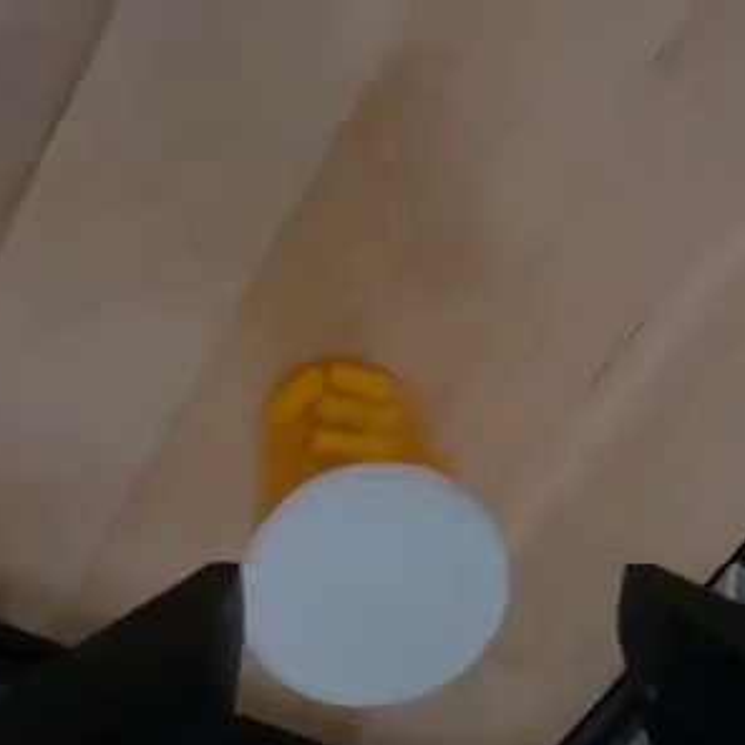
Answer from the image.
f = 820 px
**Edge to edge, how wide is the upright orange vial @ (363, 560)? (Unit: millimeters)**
I'd put it at 40 mm.

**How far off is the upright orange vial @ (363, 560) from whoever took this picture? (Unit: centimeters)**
Around 13 cm.

